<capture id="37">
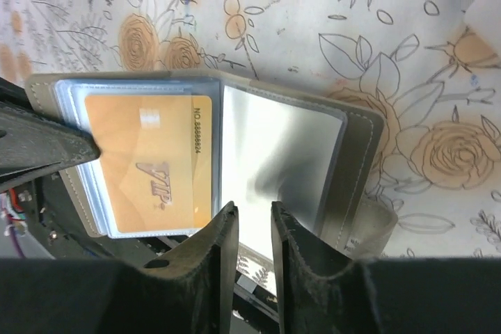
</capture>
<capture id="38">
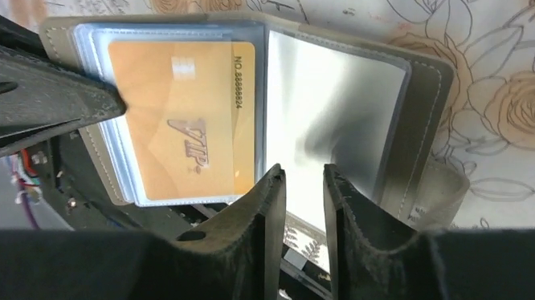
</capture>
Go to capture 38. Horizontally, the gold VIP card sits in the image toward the left.
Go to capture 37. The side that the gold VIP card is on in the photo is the left.
